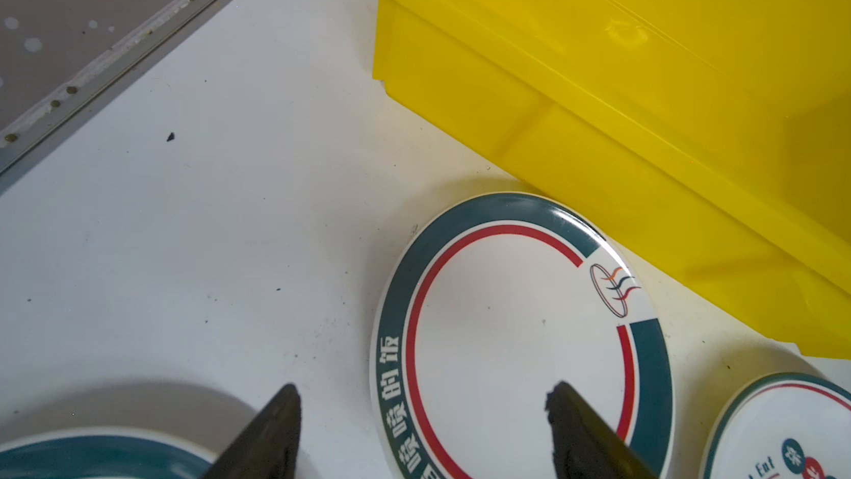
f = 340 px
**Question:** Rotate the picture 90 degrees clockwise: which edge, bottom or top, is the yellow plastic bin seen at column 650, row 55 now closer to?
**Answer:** bottom

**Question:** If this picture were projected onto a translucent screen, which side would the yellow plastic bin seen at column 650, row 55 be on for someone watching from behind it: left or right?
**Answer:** left

